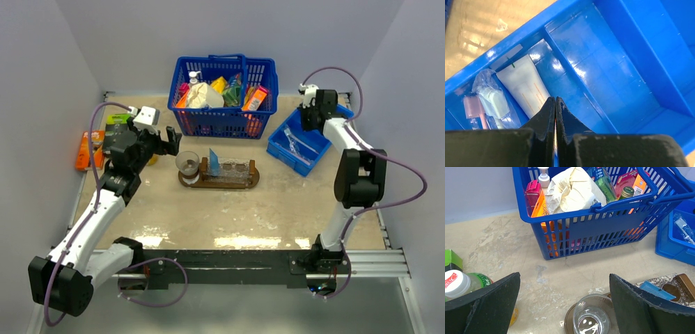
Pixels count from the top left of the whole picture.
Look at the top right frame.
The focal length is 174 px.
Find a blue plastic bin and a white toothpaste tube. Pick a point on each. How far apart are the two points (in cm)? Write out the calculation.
Blue plastic bin: pixel (624, 37), depth ≈ 22.5 cm
White toothpaste tube: pixel (522, 86), depth ≈ 22.0 cm
Gap in the image plane ≈ 14.6 cm
Depth gap = 22.5 - 22.0 = 0.5 cm
Distance = sqrt(gap in the image plane^2 + depth gap^2) = sqrt(14.6^2 + 0.5^2) = 14.6 cm
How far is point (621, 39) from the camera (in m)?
0.232
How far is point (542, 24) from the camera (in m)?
0.156
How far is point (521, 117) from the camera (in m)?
0.223
